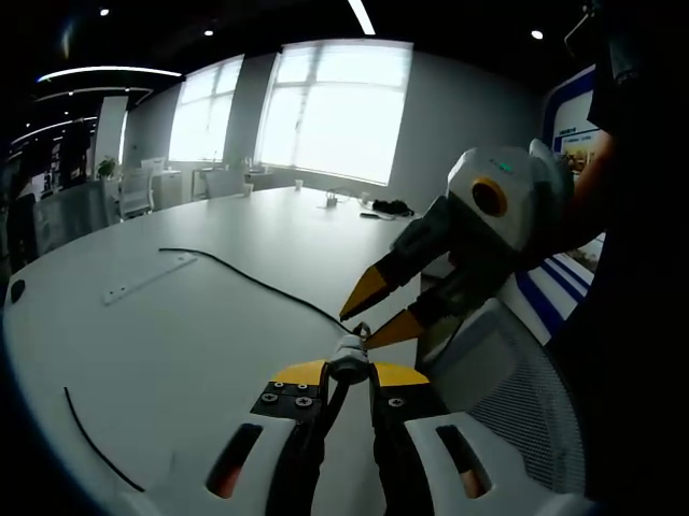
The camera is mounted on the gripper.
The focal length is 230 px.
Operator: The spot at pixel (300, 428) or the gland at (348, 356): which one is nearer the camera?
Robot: Closer: the spot at pixel (300, 428)
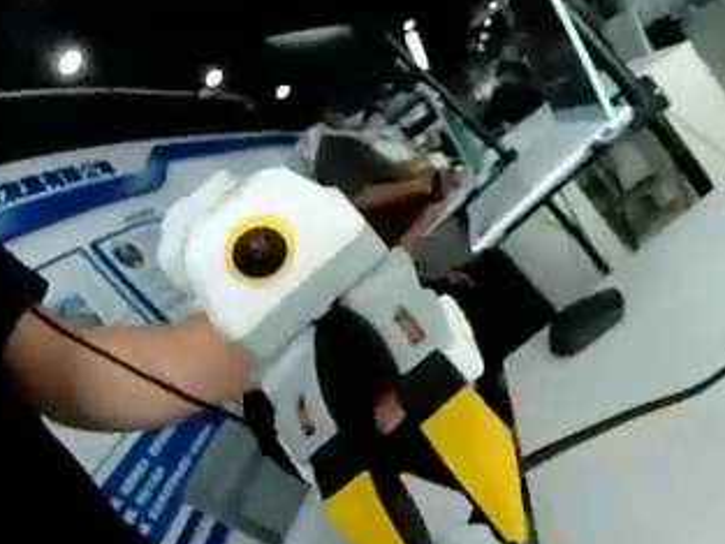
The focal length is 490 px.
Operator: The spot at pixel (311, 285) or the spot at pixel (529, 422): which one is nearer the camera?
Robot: Closer: the spot at pixel (311, 285)
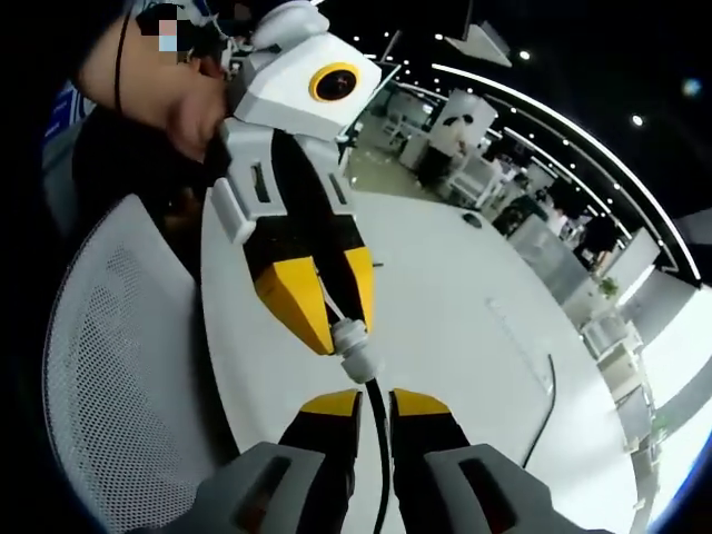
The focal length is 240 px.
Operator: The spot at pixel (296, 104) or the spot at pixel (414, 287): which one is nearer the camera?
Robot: Closer: the spot at pixel (296, 104)
